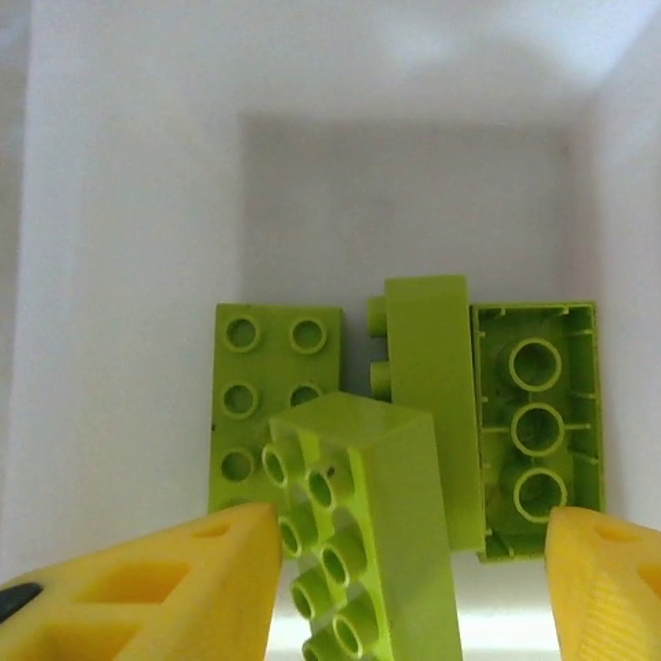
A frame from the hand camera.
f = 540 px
how far is the lime brick at x=369, y=530 away from the gripper tips
Tell me briefly. The fingertips are 0.8 cm from the lime brick at x=369, y=530.
